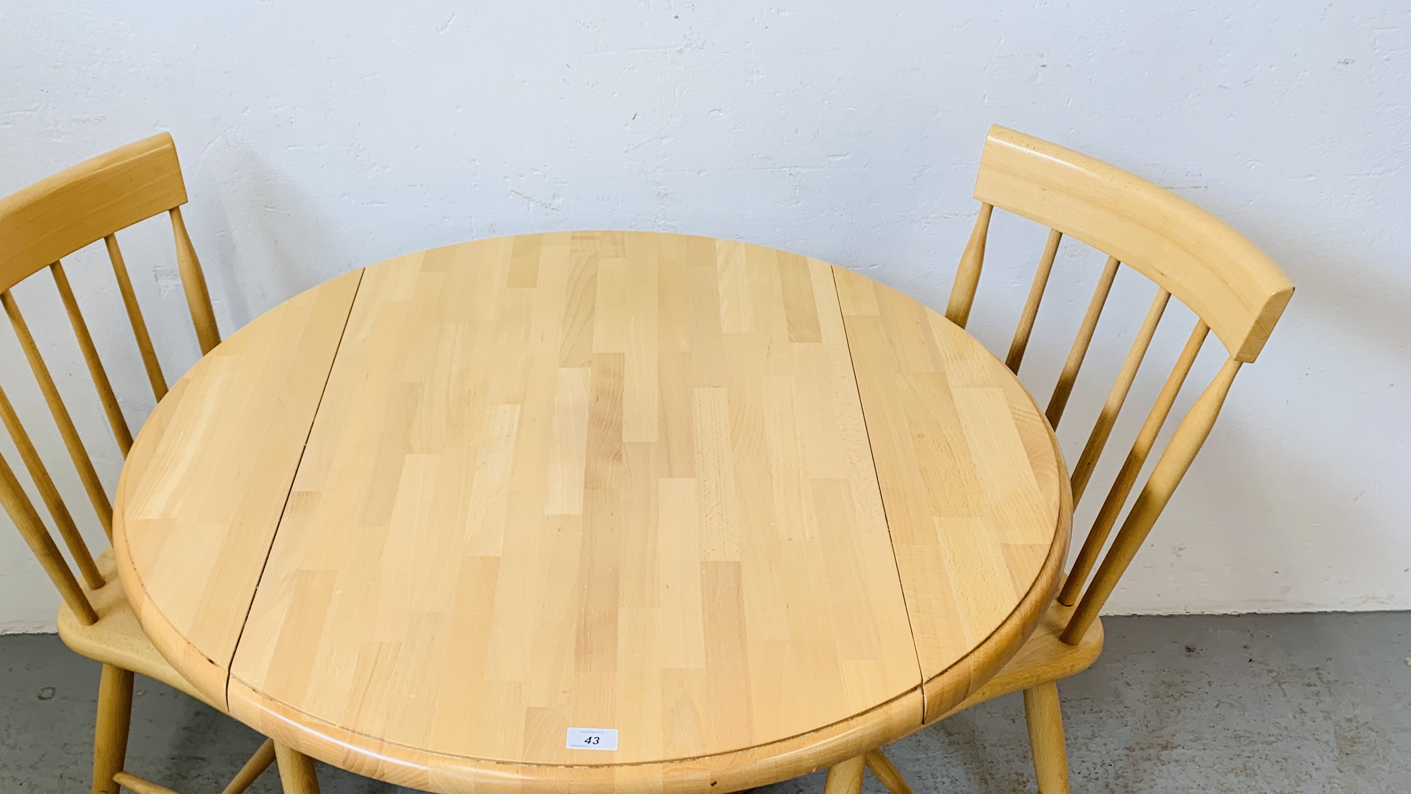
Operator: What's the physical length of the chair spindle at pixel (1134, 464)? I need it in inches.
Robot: 14 in.
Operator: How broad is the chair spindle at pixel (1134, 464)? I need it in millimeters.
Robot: 16 mm.
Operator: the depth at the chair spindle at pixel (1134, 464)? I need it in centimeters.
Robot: 142 cm.
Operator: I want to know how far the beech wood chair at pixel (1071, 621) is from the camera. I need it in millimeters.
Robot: 1519 mm.
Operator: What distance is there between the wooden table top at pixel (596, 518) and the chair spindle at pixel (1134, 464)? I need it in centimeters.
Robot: 56 cm.
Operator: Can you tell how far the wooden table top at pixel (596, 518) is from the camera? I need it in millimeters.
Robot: 1294 mm.
